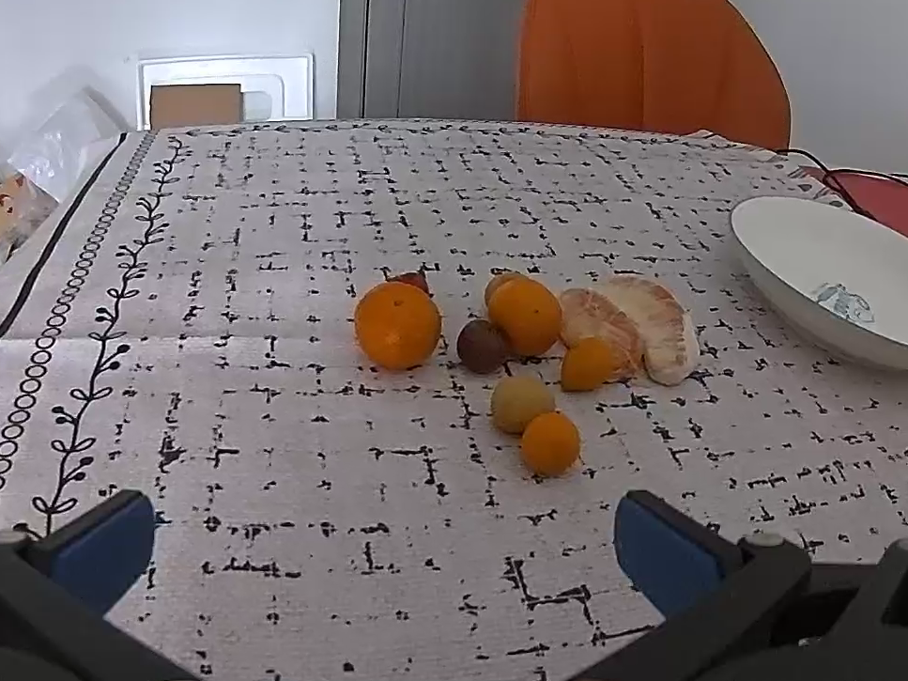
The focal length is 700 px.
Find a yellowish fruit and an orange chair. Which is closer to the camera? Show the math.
Yellowish fruit: at (520, 404), depth ≈ 29.6 cm
Orange chair: at (650, 70), depth ≈ 93.4 cm
Compare the depths: 29.6 < 93.4
Closer: yellowish fruit
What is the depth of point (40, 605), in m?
0.071
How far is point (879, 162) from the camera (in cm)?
102.0
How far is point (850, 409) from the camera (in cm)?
32.7
